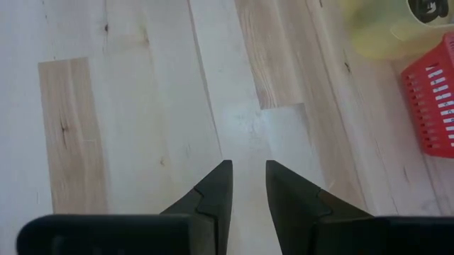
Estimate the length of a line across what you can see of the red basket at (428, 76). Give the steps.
Physical span ~ 9.4 cm
Opposite edges: (427, 53), (427, 153)
Span in the image = 153 - 53 = 100 px
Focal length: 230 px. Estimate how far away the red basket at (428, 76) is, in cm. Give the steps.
Distance = focal length * physical span / span in the image = 230 * 9.4 / 100 = 21.6 cm
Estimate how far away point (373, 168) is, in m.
0.219
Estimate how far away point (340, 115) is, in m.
0.224
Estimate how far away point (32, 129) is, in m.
0.178
